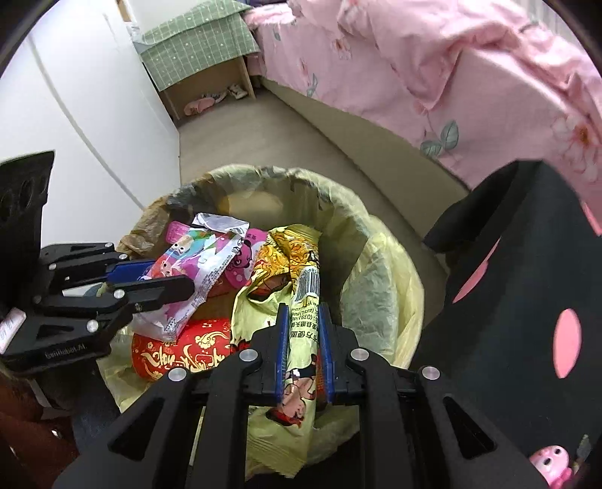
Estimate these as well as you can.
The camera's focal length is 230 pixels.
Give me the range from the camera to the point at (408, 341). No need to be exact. 113 millimeters
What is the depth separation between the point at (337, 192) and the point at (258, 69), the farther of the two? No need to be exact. 975 millimeters
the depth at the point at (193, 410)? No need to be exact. 57 millimeters
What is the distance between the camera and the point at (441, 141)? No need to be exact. 358 millimeters
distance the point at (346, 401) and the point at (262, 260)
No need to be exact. 96 millimeters
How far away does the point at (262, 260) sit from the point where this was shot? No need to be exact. 140 millimeters
